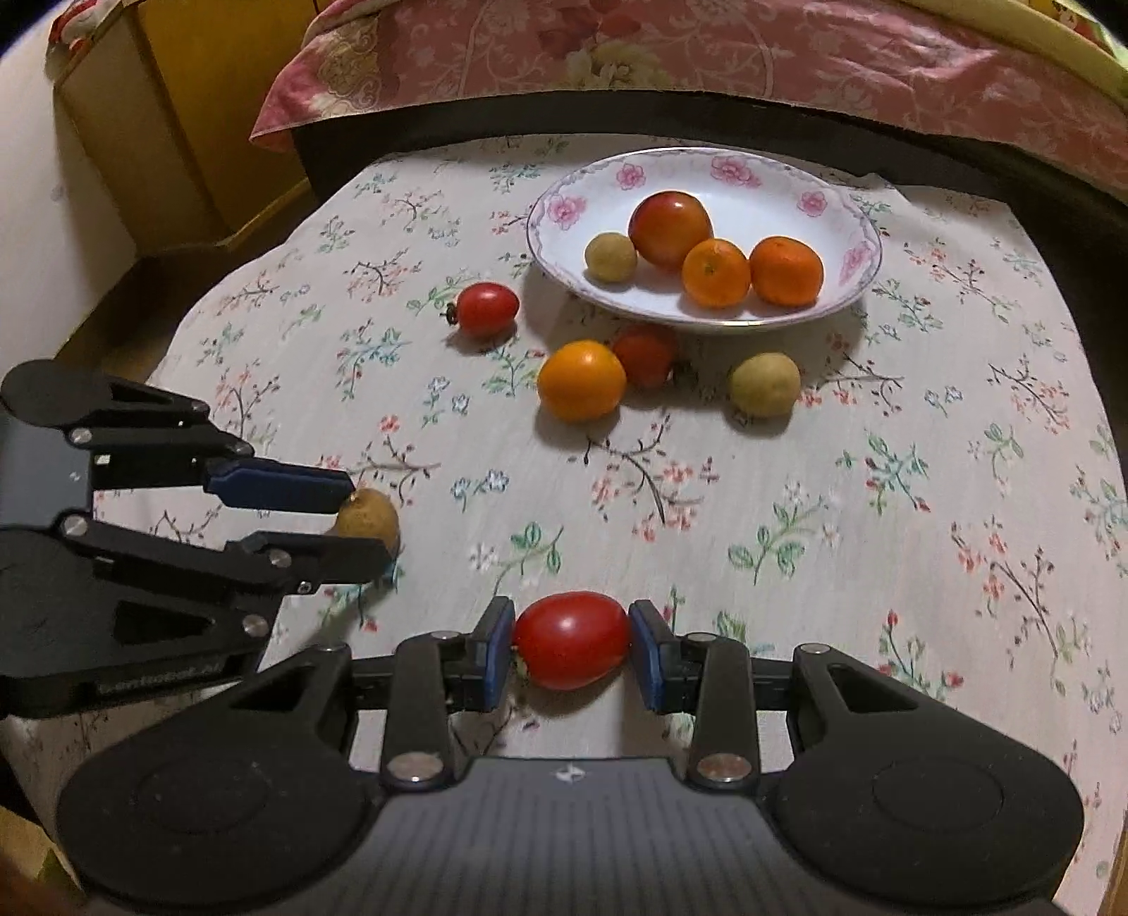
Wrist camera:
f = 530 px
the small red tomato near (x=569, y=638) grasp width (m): 0.03
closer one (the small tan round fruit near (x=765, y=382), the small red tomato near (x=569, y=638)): small red tomato
